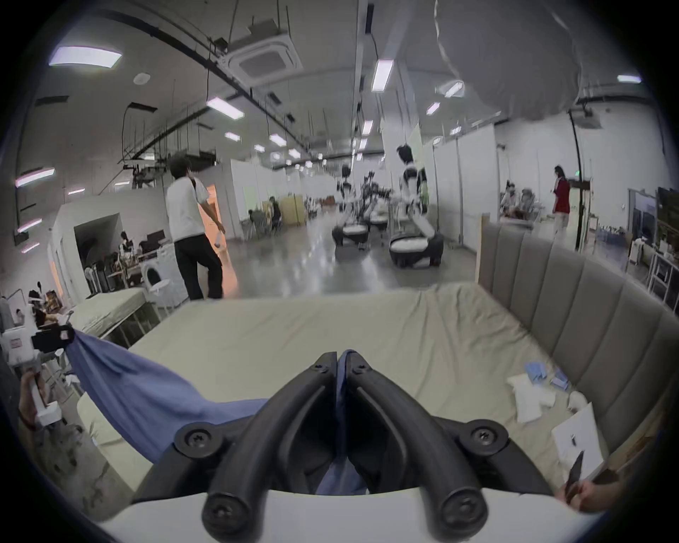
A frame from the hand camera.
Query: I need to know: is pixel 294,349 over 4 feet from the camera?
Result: No
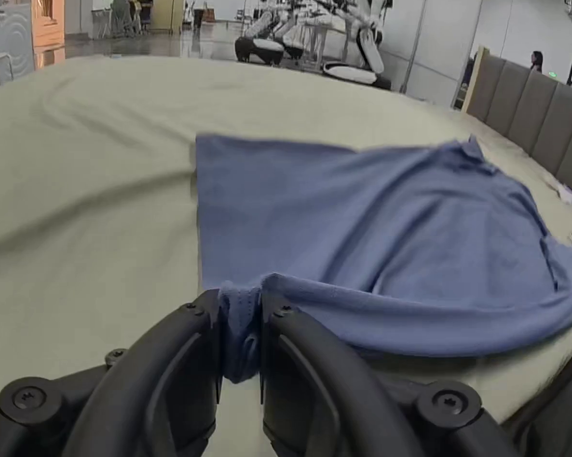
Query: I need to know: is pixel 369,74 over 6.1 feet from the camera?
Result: Yes
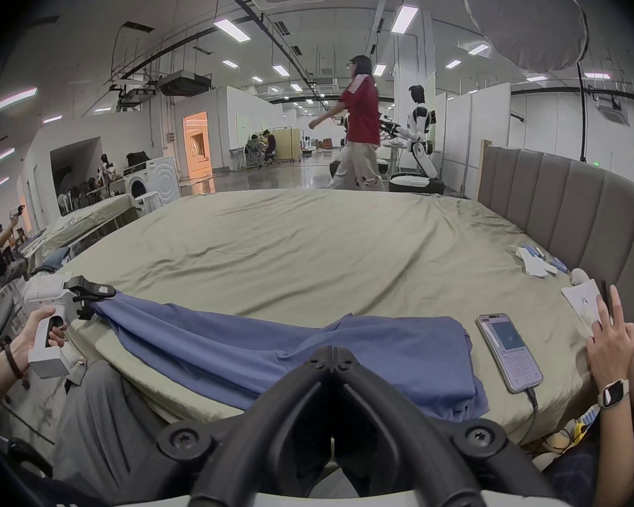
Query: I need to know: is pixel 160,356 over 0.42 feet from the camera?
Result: Yes
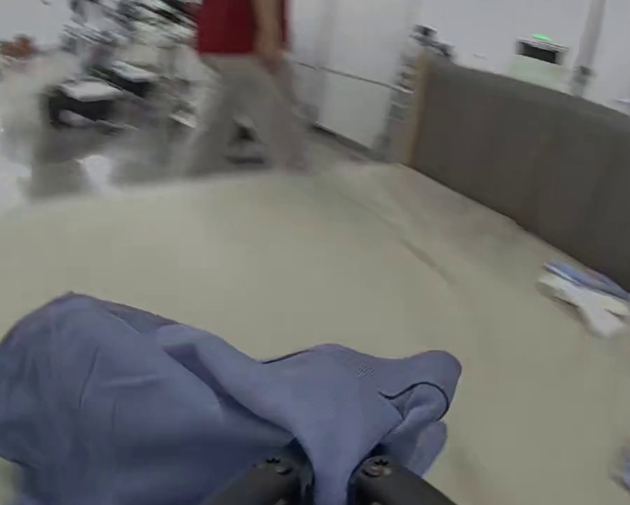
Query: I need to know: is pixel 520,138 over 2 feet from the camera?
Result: Yes
